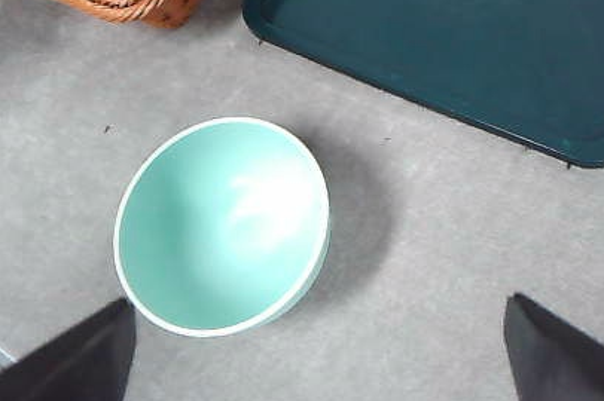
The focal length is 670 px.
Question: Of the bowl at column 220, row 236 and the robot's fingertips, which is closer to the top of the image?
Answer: the bowl at column 220, row 236

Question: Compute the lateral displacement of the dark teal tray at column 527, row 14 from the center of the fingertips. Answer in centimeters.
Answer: right 13 cm

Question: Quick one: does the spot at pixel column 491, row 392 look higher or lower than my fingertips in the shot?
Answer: lower

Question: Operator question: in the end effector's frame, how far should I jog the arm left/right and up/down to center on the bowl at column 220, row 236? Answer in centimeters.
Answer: left 6 cm, down 12 cm

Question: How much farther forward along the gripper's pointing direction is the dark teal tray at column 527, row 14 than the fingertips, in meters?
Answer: 0.31 m

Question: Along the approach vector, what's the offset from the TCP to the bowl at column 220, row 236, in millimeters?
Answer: 255 mm

